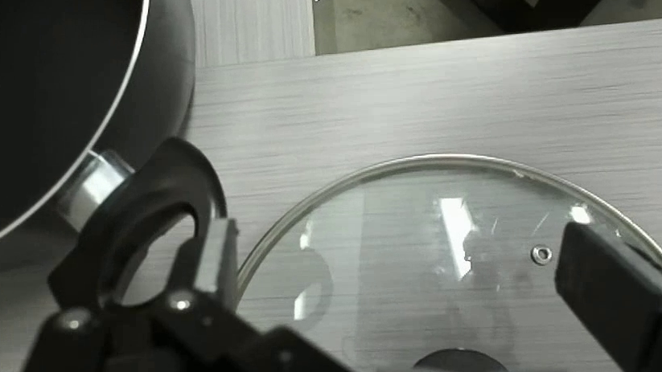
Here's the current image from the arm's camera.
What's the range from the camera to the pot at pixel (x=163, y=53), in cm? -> 25.4 cm
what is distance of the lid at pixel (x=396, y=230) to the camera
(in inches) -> 12.8 in
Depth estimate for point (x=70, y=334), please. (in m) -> 0.098 m
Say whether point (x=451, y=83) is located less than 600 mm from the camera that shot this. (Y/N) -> Y
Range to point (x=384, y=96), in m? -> 0.336 m
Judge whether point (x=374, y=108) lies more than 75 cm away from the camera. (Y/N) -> N
